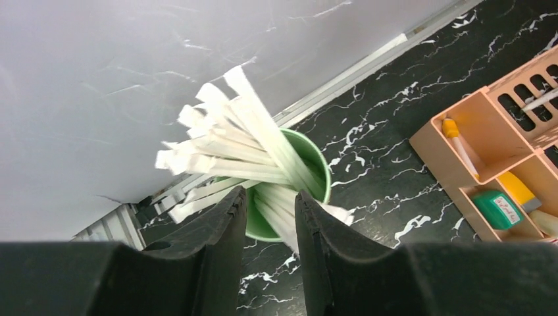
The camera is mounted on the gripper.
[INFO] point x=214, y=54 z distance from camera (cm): 26.2
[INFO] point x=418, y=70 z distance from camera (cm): 40.8
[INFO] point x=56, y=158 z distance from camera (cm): 27.0
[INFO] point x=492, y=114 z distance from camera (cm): 30.5
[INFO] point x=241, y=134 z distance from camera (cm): 23.2
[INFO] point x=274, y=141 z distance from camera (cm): 26.2
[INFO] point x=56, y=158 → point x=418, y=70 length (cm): 45.9
